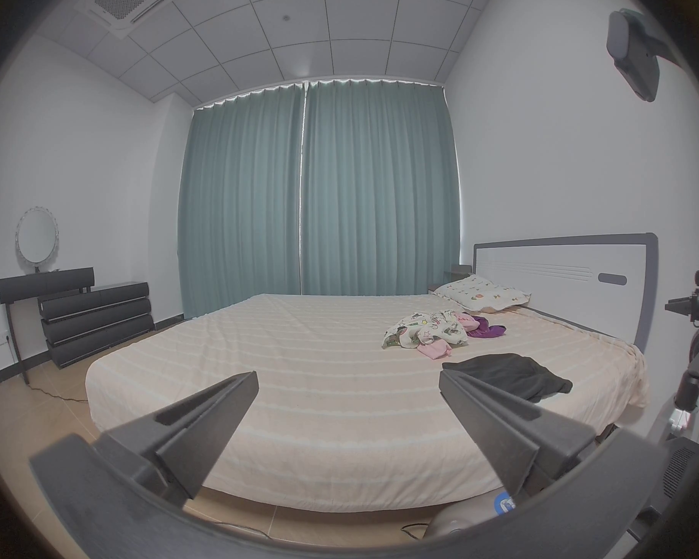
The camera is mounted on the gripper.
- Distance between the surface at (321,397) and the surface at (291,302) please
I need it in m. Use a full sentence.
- Measured in 3D, the distance from the surface at (321,397) to the surface at (291,302) is 1.063m.
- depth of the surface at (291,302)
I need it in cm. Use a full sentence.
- The depth of the surface at (291,302) is 142.6cm.
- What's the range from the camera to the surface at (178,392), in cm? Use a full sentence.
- The surface at (178,392) appears at a camera distance of 35.8cm.
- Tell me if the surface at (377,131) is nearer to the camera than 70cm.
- nope
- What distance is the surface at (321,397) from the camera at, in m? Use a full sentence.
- The distance from the camera to the surface at (321,397) is 0.432m.
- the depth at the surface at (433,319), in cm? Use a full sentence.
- The z-distance from the camera to the surface at (433,319) is 76.0cm.
